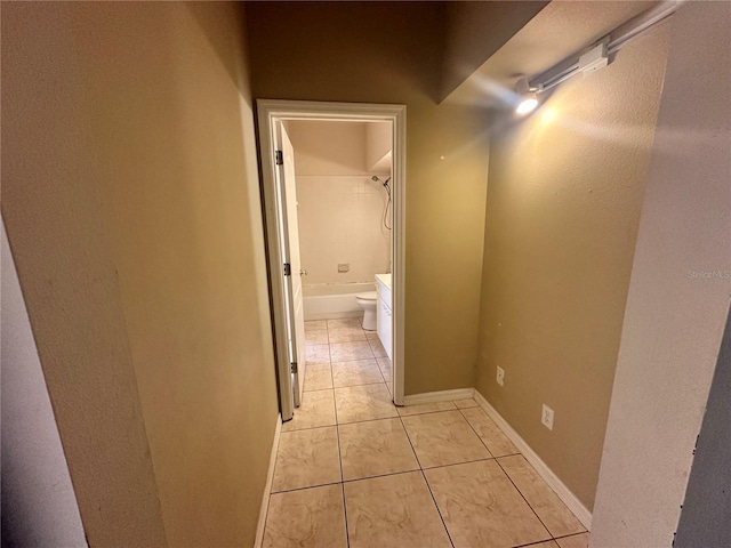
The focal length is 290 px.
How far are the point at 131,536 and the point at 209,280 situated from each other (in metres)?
0.57

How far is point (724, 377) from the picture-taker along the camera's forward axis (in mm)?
511

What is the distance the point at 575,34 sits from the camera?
1.09m

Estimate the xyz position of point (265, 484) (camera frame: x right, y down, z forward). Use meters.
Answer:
(-0.49, 1.04, 1.44)

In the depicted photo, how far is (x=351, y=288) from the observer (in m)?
4.04

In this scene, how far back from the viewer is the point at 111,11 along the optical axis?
471 millimetres

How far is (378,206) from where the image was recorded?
12.9 ft

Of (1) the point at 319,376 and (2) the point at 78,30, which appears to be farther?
(1) the point at 319,376

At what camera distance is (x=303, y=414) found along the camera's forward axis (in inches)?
81.2

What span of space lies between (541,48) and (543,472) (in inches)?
79.2

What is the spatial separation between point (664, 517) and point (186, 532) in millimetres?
1017

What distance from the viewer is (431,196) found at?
6.08ft

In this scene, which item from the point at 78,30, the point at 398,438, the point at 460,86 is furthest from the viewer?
the point at 398,438

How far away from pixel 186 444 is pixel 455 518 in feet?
4.27

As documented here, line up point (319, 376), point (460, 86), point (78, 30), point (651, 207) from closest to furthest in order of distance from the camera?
point (78, 30)
point (651, 207)
point (460, 86)
point (319, 376)

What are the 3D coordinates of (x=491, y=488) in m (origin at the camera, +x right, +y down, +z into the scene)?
(0.64, 1.09, 1.49)

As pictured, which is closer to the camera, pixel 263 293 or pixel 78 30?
pixel 78 30

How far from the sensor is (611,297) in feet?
3.78

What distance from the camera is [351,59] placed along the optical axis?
1631 millimetres

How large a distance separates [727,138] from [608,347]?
3.05 ft

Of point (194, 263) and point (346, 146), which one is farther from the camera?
point (346, 146)

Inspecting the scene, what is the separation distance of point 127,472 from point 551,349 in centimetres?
166

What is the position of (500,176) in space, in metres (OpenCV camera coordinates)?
(0.82, -0.59, 1.78)
